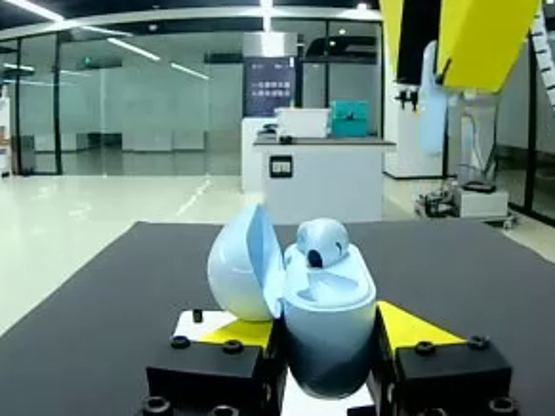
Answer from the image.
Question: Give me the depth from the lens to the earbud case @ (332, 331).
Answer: Roughly 0.097 metres.

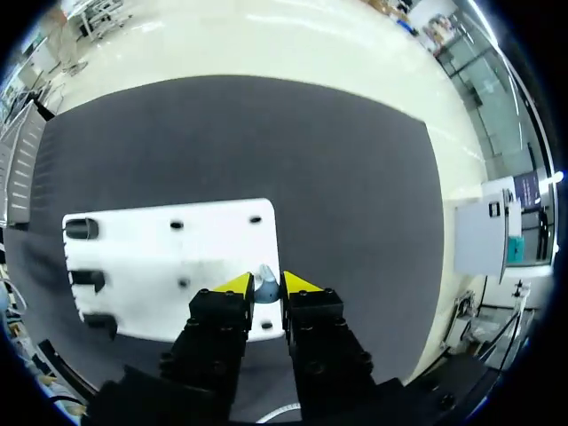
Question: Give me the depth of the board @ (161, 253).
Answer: Roughly 0.166 metres.

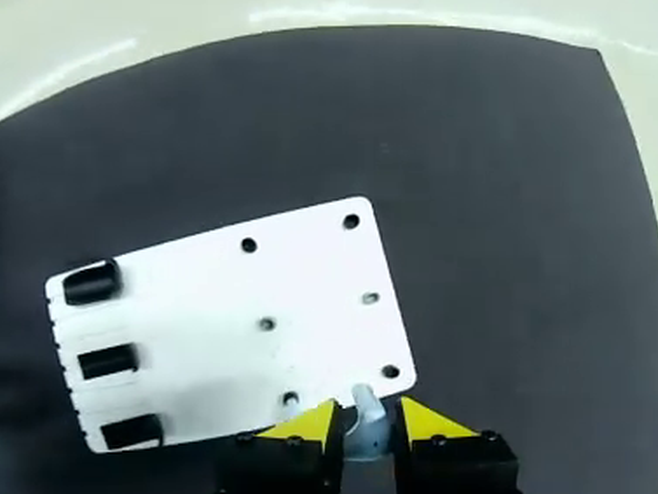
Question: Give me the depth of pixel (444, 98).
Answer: Roughly 0.319 metres.

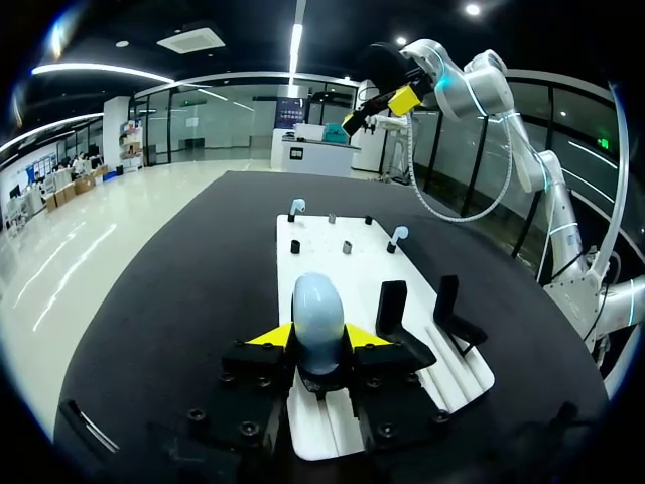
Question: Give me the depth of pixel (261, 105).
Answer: Roughly 3.744 metres.

